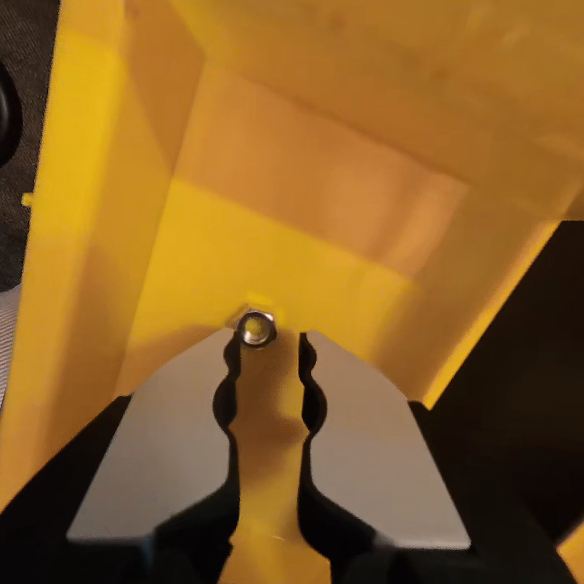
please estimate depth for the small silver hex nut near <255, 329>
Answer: Around 15.1cm
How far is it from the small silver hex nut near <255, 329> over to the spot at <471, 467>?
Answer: Around 9.4cm
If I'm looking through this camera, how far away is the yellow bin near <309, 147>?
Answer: Around 14.3cm
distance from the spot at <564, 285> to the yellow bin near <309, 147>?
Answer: Around 9.2cm
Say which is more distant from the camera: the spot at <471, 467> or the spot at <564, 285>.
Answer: The spot at <564, 285>
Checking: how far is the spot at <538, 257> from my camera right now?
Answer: Around 14.0cm
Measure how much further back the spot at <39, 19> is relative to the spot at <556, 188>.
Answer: Around 66.7cm
